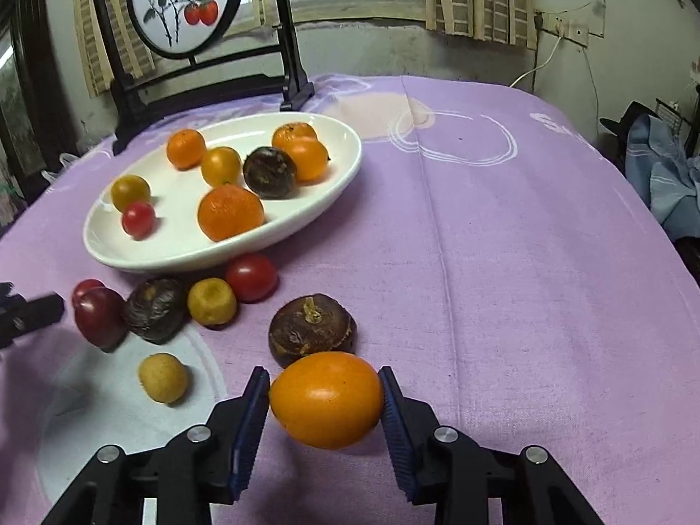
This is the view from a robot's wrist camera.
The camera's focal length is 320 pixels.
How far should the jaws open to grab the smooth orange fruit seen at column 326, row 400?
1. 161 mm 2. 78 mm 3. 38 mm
3
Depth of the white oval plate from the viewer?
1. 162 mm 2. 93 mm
1
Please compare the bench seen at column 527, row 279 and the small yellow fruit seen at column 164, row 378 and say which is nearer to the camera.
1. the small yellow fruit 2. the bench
1
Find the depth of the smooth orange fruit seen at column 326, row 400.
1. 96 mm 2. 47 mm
1
